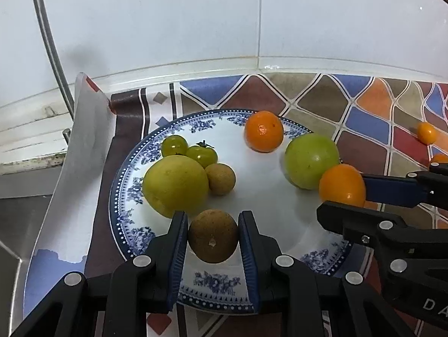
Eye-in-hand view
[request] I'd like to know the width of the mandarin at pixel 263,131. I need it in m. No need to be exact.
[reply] Just about 0.04 m.
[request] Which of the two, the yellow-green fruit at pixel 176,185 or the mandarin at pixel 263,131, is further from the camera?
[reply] The mandarin is deeper.
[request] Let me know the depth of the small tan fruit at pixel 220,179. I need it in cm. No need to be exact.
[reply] Roughly 19 cm.
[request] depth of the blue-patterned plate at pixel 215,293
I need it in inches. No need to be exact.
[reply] Somewhere near 5 in.
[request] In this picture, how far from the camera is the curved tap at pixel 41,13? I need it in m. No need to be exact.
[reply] 0.13 m from the camera.
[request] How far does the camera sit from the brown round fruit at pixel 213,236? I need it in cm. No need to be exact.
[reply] Roughly 11 cm.
